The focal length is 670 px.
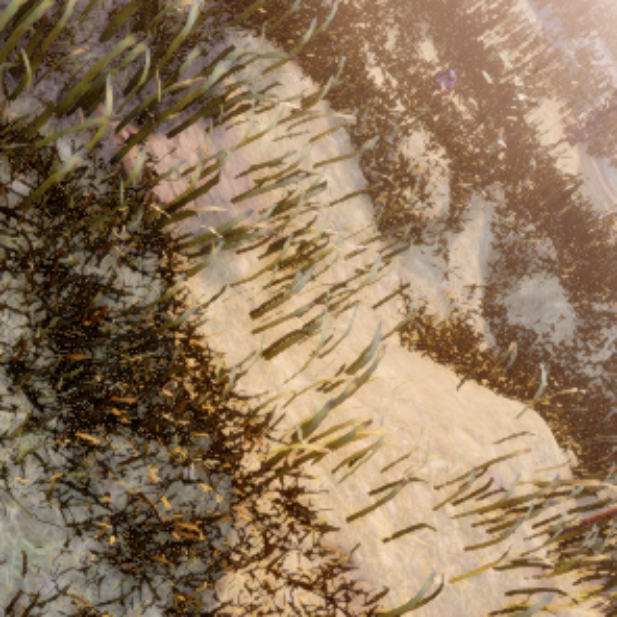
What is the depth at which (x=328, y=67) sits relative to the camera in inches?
523

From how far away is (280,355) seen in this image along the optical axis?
8.80 metres

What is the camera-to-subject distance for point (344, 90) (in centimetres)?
1315

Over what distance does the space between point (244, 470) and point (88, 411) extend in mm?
1959

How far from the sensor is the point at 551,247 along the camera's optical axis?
1797 cm

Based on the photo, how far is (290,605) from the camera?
5885mm

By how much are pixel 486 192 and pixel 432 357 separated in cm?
566

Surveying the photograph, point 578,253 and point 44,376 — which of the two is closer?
point 44,376

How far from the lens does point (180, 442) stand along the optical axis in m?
5.95

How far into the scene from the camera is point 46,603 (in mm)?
4535

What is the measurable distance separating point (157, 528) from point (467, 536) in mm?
5174

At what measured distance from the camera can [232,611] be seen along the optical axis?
5.52 m

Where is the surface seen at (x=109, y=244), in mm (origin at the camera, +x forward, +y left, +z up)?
(5982, 1833, 569)

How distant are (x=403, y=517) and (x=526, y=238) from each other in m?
11.0

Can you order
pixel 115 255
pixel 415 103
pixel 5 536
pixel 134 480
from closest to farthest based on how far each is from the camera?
pixel 5 536 → pixel 134 480 → pixel 115 255 → pixel 415 103

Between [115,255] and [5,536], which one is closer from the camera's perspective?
[5,536]

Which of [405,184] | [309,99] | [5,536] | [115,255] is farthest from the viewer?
[405,184]

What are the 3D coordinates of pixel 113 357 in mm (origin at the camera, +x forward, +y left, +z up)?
(5835, 1777, -451)

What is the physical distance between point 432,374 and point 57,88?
26.9 feet

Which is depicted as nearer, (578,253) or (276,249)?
(276,249)

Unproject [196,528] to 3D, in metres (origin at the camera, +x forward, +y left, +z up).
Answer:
(5.32, 0.93, -1.84)

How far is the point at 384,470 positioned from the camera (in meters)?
8.36

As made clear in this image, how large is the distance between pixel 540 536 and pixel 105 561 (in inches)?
311
